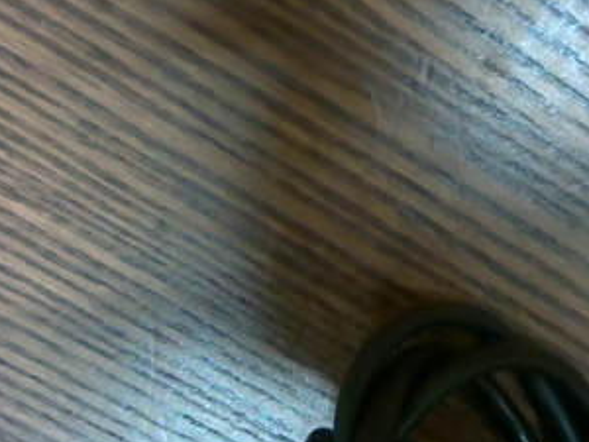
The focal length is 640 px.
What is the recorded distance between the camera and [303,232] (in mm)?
101

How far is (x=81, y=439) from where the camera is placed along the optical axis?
0.381ft

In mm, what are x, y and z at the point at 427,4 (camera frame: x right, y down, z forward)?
(19, -31, 91)

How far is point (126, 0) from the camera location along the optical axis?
97mm

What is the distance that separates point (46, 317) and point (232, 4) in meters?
0.059

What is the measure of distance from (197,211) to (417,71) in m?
0.040

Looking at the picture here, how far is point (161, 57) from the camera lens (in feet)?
0.321

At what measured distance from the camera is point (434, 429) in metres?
0.106

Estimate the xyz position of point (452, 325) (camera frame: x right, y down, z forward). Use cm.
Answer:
(2.5, 1.7, 9.9)

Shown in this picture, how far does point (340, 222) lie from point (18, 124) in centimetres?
5.1

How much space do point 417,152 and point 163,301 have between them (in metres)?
0.048

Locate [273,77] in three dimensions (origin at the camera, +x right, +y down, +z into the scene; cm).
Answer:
(-0.3, -2.1, 9.6)

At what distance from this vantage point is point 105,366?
0.367 ft

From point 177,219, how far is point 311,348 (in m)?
0.030

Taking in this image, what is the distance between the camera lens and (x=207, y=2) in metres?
0.095

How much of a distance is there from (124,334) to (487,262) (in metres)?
0.061

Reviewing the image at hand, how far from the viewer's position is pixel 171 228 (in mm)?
104

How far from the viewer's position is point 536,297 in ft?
0.324
